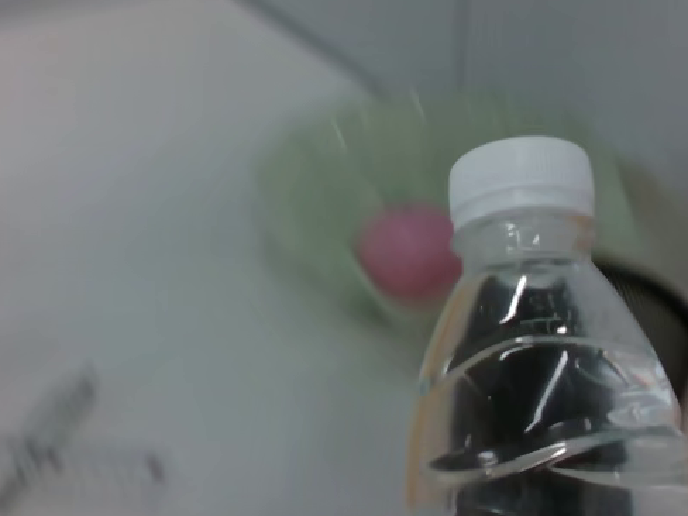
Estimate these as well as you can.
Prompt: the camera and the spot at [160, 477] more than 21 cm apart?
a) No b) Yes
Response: b

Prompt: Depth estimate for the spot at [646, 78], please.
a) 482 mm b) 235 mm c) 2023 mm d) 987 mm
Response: a

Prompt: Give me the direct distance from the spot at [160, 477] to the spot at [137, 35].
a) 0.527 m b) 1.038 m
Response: a

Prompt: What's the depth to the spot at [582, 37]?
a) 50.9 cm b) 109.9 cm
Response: a

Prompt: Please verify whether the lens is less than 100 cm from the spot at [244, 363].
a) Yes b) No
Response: a

